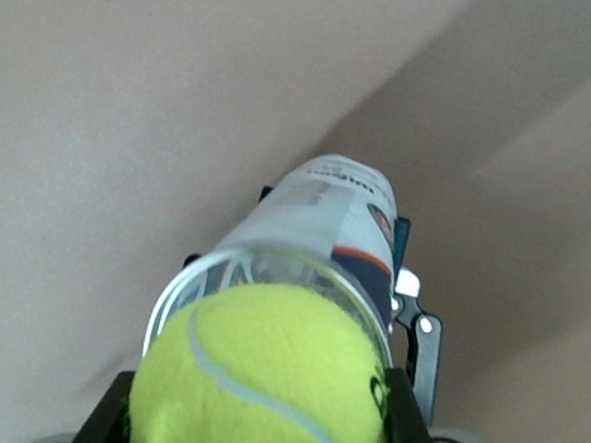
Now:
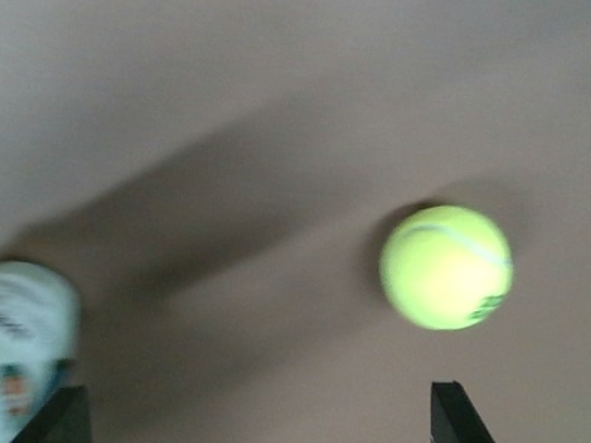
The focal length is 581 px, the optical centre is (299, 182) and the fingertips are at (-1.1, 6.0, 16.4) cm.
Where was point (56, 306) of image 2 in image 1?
[378, 178]
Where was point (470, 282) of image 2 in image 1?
out of view
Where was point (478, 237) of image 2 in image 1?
out of view
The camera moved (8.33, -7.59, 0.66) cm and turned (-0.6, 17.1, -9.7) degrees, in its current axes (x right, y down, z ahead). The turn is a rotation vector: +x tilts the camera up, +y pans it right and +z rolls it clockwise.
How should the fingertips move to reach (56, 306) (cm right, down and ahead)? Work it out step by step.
Match in image 1: (378, 178)
Lens distortion: small
Without the rotation = (378, 178) rotated by (0.6, -17.1, 9.7) degrees = (204, 171)
Disparity in x = 204 - 56 = 148 px
Pixels from centre = 204 - 299 = -95 px
Depth = (focal length × move right - pixels from centre × move ahead) / disparity = (581 × 8.33 - (-95) × 0.66) / 148 = (4839.73 - (-62.7)) / 148 = 4902.43 / 148 = 33.1 cm
Right of the camera ≈ -14.0 cm
Down from the camera ≈ 7.1 cm
From the fingertips = (right, down, depth) - fingertips = (-14.0, 7.1, 33.1) - (-1.1, 6.0, 16.4) = (-12.9, 1.1, 16.7) cm
Between the fingers? no
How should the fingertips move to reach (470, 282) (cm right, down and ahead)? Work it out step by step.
Match in image 1: out of view, so can't triangulate
Estimated depth ≈ 29.8 cm
Right of the camera = (x - centre x) × depth / focal length = (470 - 299) × 29.8 / 581 = 8.8 cm
Down from the camera = (y - centre y) × depth / focal length = (282 - 182) × 29.8 / 581 = 5.1 cm
From the fingertips = (right, down, depth) - fingertips = (8.8, 5.1, 29.8) - (-1.1, 6.0, 16.4) = (9.9, -0.9, 13.4) cm
Between the fingers? no
